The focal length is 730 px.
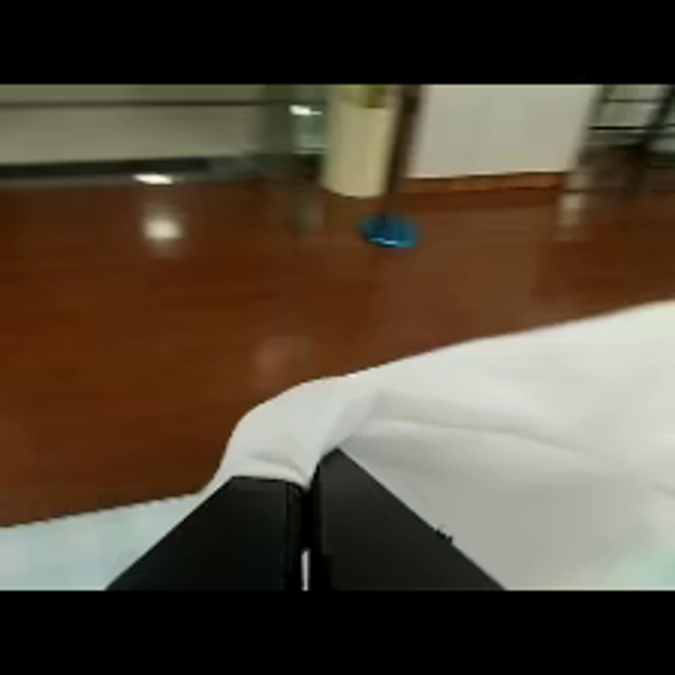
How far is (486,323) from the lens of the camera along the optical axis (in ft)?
3.959

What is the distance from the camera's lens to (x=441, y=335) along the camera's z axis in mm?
1166

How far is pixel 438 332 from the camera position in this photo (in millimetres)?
1171
